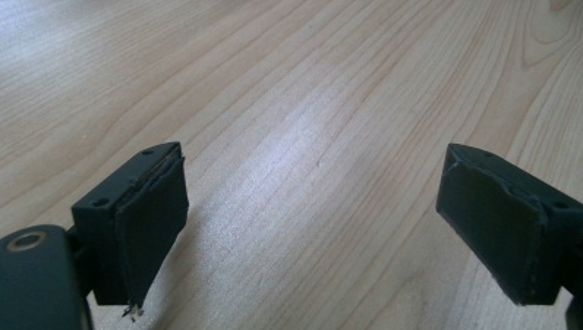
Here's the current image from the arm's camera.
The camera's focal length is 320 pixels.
### which of the spot at pixel (303,251) and the spot at pixel (296,9) does the camera see from farther away
The spot at pixel (296,9) is the more distant one.

### Between the spot at pixel (129,219) and the spot at pixel (158,119), which is at greater depth?
The spot at pixel (158,119) is further away.

### Checking: how far is the spot at pixel (287,267) from my camera right now?
Maybe 10.8 centimeters.

